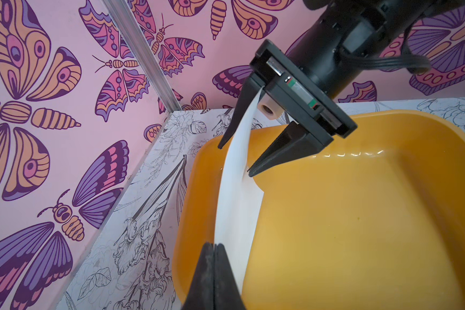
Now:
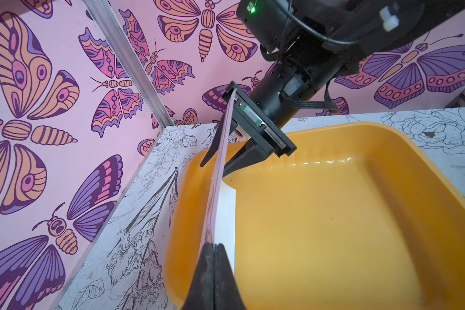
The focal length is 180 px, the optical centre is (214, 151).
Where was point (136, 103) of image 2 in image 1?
[142, 86]
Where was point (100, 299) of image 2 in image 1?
[107, 288]
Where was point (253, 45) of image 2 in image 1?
[272, 19]
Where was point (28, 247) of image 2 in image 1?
[34, 234]
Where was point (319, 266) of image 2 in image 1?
[341, 270]
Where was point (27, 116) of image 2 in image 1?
[26, 98]
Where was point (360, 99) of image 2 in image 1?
[391, 84]
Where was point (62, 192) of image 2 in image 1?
[66, 179]
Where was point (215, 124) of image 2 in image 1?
[226, 110]
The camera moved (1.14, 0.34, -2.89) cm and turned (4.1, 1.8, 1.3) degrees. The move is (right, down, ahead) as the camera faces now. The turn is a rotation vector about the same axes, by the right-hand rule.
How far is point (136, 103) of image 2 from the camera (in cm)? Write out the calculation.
Same point in image 1: (142, 86)
Lens distortion: small
With the camera's turn undone = (142, 86) rotated by (-4.1, -1.8, -1.3) degrees = (136, 101)
Disparity in y = 101 − 103 = -2 px, too small to triangulate
Depth ≈ 55.3 cm
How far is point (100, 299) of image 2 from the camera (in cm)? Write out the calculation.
Same point in image 1: (107, 288)
Lens distortion: small, but non-square pixels can throw off triangulation
Depth ≈ 31.8 cm
